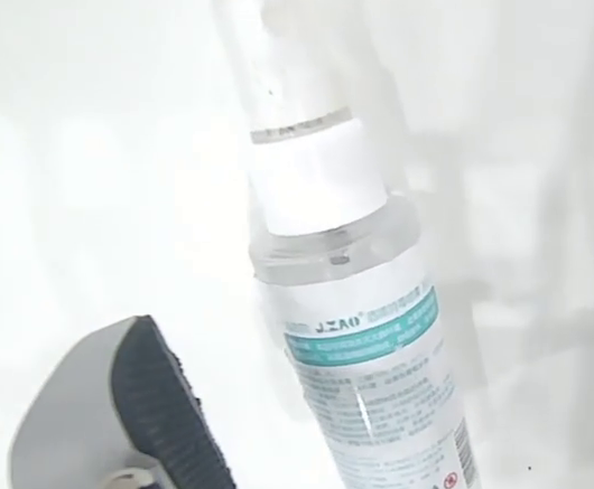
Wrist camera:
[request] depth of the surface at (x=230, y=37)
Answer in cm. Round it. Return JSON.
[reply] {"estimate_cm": 11}
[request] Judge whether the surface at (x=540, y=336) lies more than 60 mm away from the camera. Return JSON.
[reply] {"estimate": true}
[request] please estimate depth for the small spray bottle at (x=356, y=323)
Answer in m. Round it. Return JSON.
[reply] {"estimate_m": 0.12}
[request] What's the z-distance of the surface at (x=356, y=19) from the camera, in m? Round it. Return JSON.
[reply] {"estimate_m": 0.13}
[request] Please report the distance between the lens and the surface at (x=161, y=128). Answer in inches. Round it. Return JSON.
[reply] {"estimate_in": 6}
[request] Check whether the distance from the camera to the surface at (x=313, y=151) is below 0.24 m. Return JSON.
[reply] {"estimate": true}
